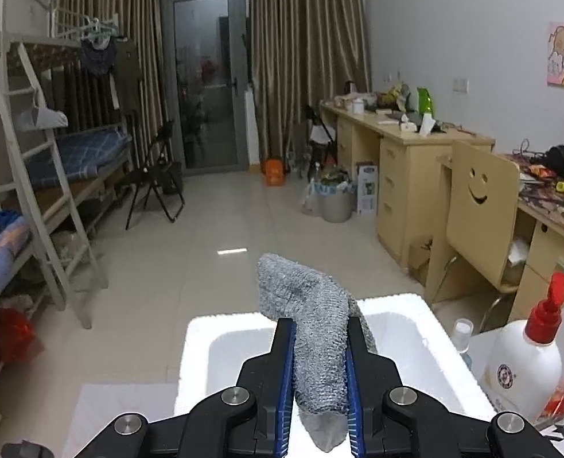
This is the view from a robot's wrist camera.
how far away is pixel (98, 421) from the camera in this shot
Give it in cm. 32.6
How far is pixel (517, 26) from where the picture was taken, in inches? 49.7
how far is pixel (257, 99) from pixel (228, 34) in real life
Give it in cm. 80.6
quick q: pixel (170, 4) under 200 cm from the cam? no
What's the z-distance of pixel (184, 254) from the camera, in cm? 223.5
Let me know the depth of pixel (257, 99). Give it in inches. 134.1
